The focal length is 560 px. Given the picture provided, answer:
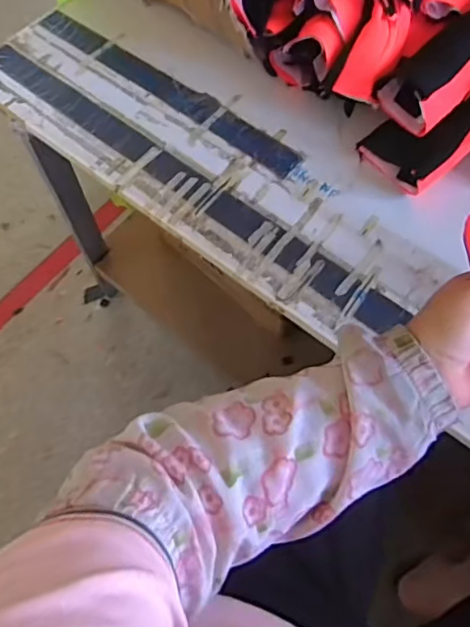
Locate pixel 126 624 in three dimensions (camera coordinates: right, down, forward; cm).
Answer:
(-4.0, 11.2, 24.5)

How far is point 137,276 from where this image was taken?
1.247 m

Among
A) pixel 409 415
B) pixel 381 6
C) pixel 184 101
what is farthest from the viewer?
pixel 184 101

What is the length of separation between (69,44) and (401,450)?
664 mm

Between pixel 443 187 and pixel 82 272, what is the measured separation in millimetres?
973

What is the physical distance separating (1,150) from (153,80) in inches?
37.93

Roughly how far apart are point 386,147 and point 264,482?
1.383 feet

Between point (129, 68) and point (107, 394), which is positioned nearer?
point (129, 68)

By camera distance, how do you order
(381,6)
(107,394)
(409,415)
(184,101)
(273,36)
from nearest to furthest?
1. (409,415)
2. (381,6)
3. (273,36)
4. (184,101)
5. (107,394)

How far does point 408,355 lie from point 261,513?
0.435ft

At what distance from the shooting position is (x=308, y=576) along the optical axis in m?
0.529

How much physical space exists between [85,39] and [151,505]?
64.2cm

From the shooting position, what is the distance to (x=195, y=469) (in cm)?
36.2

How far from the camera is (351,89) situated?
1.921 feet

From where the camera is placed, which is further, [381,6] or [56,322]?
[56,322]

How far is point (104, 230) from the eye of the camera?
1.205m

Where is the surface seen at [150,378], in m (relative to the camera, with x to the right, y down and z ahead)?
(-0.186, 0.131, 1.329)

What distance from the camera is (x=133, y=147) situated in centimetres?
66.0

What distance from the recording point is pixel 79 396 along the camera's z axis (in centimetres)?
132.3

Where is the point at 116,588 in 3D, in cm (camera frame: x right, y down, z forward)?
(-4.7, 10.4, 25.6)

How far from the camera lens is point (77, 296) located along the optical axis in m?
1.368

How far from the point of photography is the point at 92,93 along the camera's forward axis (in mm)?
698

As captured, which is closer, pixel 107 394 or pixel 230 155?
pixel 230 155
